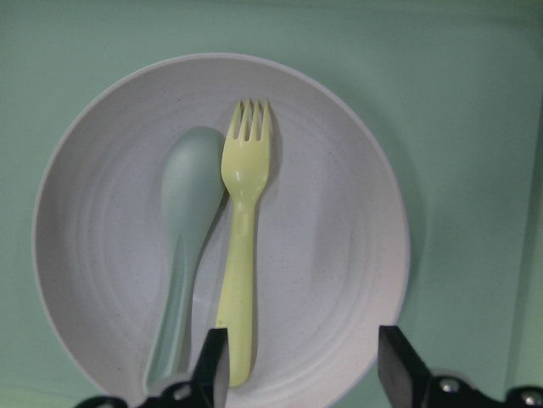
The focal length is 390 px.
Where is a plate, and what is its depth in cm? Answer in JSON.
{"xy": [333, 241], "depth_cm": 21.6}
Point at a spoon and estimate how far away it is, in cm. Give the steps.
Pixel: (193, 187)
Endpoints: (176, 374), (198, 127)
Span in the image = √((198 - 176)² + (374 - 127)²) = 248 px
True span ≈ 13.9 cm
Distance = focal length · true span / span in the image = 390 · 13.9 / 248 = 21.9 cm
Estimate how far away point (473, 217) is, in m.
0.213
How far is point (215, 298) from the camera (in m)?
0.226
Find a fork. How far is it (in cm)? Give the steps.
Pixel: (246, 150)
Endpoints: (234, 386), (248, 99)
Span in the image = √((248 - 234)² + (386 - 99)²) = 287 px
True span ≈ 15.7 cm
Distance = focal length · true span / span in the image = 390 · 15.7 / 287 = 21.3 cm
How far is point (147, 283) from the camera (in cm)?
23.1
